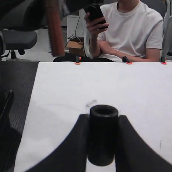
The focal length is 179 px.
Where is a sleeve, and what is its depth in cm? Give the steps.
Pixel: (103, 137)
Endpoints: (100, 166), (105, 104)
Span in pixels = sqrt((105 - 100)^2 + (166 - 104)^2) = 62 px
True span ≈ 3.7 cm
Distance from the camera = focal length * true span / span in pixels = 179 * 3.7 / 62 = 10.7 cm
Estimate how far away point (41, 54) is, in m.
2.388
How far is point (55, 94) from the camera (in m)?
0.432
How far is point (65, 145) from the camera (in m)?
0.081
